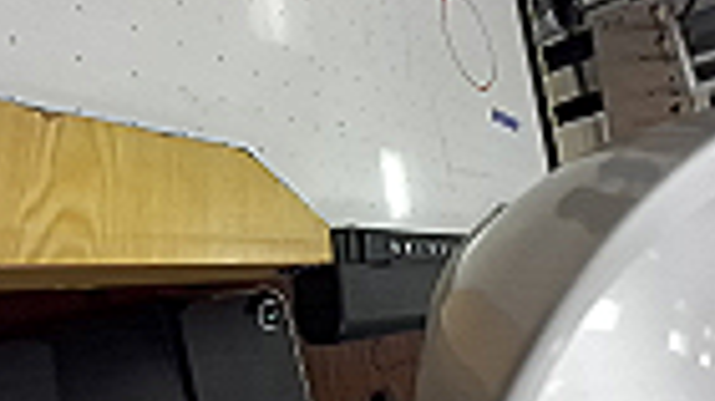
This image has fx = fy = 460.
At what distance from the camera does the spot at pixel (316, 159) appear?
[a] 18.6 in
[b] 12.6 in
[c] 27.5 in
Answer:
[b] 12.6 in
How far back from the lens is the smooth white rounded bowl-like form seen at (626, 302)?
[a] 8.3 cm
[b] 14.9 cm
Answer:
[b] 14.9 cm
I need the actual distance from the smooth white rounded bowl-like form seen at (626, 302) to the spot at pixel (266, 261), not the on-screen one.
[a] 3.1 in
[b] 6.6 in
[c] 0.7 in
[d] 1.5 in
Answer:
[b] 6.6 in
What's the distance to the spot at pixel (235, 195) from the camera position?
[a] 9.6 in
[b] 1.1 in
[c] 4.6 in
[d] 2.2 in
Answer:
[a] 9.6 in
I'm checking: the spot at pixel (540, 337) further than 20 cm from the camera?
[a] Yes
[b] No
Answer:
[b] No
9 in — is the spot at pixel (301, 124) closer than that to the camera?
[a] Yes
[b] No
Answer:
[b] No
